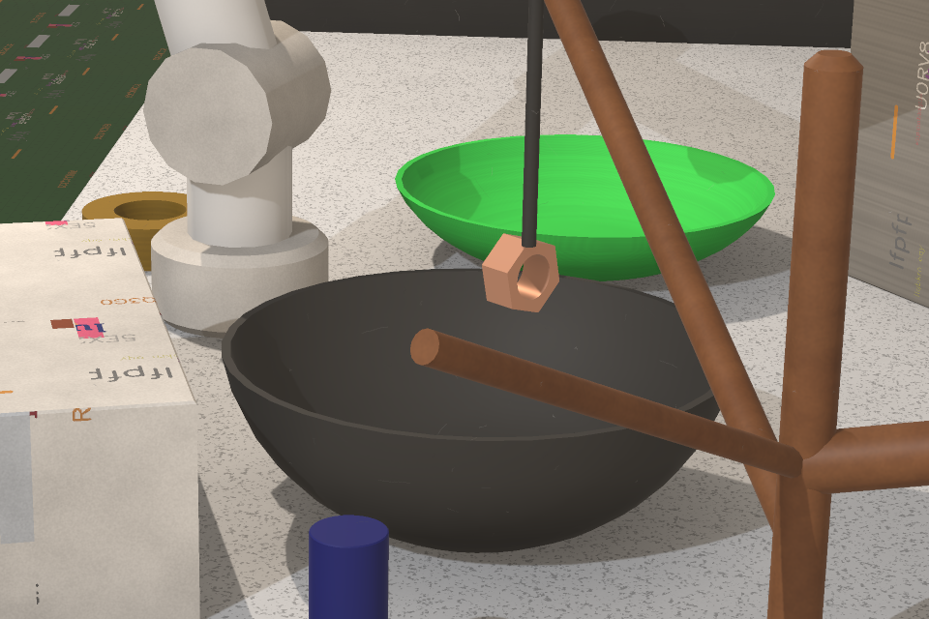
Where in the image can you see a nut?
(531,279)

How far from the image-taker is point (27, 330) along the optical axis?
781 mm

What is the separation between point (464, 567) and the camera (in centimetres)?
78.9

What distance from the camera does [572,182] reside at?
1.17 metres

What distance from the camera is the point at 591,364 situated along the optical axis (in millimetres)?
880

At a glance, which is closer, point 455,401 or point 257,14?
point 455,401

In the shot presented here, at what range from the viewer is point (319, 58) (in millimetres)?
1007

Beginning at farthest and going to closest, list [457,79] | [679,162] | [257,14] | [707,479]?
[457,79], [679,162], [257,14], [707,479]

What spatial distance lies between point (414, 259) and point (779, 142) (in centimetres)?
29.0

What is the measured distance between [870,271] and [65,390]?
45.5 cm

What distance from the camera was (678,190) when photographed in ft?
3.78

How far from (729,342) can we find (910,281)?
0.62 metres

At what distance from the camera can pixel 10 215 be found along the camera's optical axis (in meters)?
3.53

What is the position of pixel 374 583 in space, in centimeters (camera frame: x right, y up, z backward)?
(-2.5, -7.5, -67.3)

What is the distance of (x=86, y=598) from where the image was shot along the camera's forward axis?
28.95 inches

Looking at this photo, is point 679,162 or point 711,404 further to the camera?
point 679,162

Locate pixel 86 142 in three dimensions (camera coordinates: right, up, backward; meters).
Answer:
(-0.600, 0.265, -3.917)

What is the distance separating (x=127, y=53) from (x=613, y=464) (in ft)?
12.67
